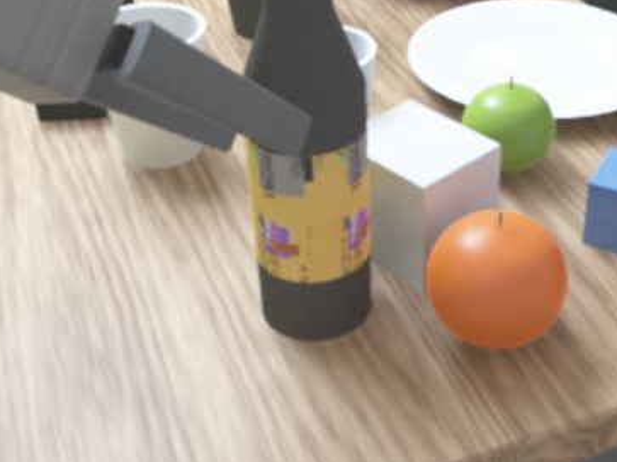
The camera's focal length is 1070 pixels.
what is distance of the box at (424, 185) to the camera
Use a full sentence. Looking through the camera, the box at (424, 185) is about 55.3 cm away.
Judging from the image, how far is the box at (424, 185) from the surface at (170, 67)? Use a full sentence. From the box at (424, 185) to the surface at (170, 67) it is 21.3 cm.
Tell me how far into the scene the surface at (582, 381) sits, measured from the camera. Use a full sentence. The surface at (582, 381) is at a depth of 53.3 cm.
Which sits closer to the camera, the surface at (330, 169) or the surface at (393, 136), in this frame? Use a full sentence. Of the surface at (330, 169) and the surface at (393, 136), the shallower in depth is the surface at (330, 169).
